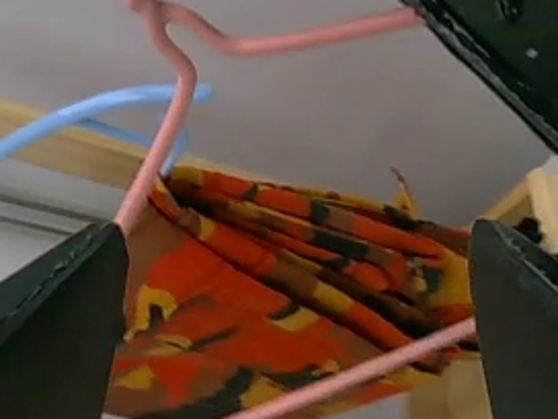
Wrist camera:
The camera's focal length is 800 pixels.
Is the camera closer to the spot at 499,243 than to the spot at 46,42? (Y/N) Y
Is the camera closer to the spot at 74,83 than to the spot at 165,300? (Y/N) N
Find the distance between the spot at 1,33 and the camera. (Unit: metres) 0.661 meters
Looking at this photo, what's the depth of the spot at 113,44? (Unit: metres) 0.671 meters
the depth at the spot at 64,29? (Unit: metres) 0.658 meters
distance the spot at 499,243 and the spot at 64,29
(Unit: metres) 0.588 meters
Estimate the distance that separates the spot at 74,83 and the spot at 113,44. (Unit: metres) 0.061 meters
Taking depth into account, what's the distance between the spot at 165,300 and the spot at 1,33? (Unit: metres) 0.309 meters
